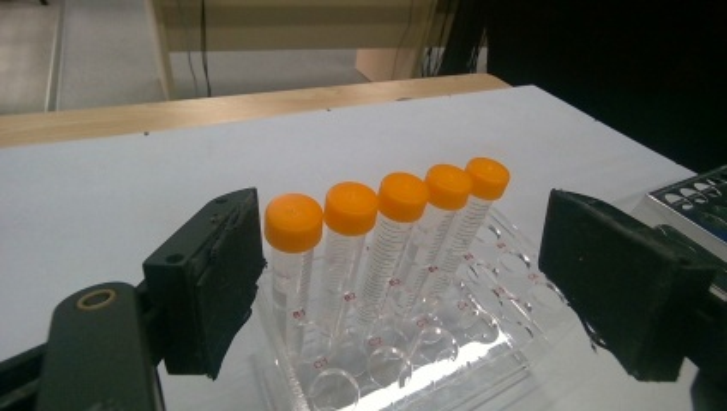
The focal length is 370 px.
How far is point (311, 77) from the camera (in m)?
2.225
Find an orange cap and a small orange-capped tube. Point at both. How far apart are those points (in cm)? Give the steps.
Orange cap: at (294, 213), depth ≈ 13.2 cm
Small orange-capped tube: at (448, 180), depth ≈ 16.5 cm
Offset in the image plane ≈ 6.4 cm
Depth offset = 16.5 − 13.2 = 3.3 cm
Straight-line distance = √(offset in the image plane² + depth offset²) = √(6.4² + 3.3²) = 7.2 cm
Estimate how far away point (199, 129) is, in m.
0.382
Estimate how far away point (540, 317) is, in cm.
18.0
